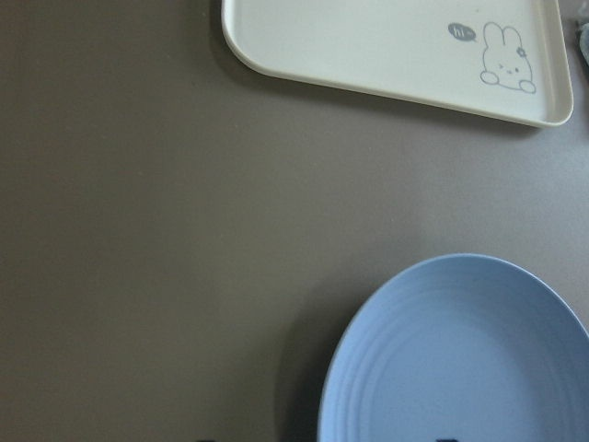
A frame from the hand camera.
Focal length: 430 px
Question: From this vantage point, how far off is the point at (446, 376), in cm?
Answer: That's 31.0 centimetres.

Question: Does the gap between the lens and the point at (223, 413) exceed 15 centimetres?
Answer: Yes.

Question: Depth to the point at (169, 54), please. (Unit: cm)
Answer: The point at (169, 54) sits about 31.4 centimetres away.

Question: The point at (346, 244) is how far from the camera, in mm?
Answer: 323 millimetres or so.

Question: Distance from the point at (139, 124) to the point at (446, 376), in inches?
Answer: Approximately 11.1 inches.

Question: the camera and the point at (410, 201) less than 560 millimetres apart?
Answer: Yes.

